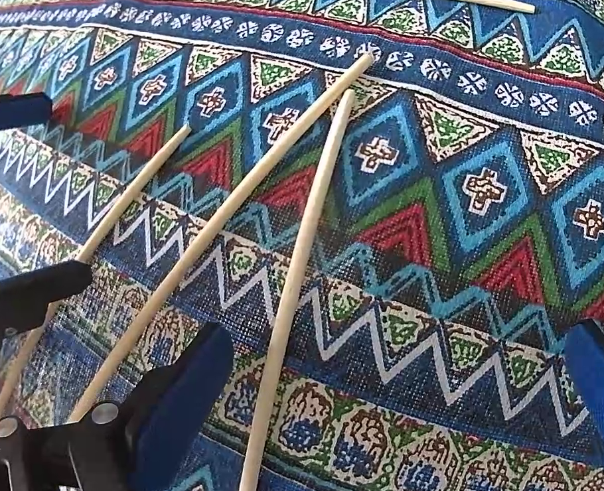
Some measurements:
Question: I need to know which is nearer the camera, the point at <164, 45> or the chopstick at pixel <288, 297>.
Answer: The chopstick at pixel <288, 297>.

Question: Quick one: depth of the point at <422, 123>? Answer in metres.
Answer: 0.132 m.

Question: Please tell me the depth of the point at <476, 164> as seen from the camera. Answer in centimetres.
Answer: 12.4 cm.

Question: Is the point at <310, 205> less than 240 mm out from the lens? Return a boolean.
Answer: True

